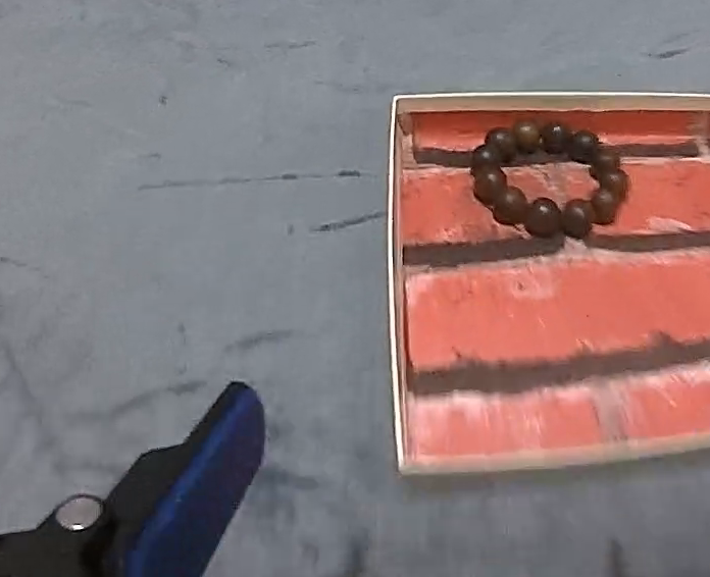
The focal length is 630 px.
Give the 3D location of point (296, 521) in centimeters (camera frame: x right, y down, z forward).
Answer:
(-2.7, 9.7, 25.0)

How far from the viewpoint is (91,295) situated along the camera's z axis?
0.335m

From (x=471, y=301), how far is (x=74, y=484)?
0.709 feet

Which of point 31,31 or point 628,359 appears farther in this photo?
point 31,31

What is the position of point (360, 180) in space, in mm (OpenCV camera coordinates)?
(3, -64, 376)

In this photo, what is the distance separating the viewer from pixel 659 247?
320 mm

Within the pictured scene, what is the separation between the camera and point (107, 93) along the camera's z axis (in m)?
0.464

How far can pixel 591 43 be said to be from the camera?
18.12 inches

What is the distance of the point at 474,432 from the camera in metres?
0.269

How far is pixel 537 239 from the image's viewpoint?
13.16 inches

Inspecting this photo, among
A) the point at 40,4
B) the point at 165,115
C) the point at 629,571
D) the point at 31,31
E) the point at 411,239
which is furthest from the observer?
the point at 40,4

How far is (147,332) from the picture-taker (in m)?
0.318

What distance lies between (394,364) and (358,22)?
1.176 ft

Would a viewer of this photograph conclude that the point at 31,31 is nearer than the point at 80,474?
No

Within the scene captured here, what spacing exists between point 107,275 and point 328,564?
20.3cm

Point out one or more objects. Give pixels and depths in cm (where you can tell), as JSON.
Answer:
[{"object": "brick-pattern floor", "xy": [639, 335], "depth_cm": 28.7}, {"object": "brown wooden bead bracelet", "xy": [549, 179]}, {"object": "grey bedspread", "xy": [180, 30], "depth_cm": 52.0}]

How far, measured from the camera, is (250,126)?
0.422 m

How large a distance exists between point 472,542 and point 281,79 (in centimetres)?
35.4
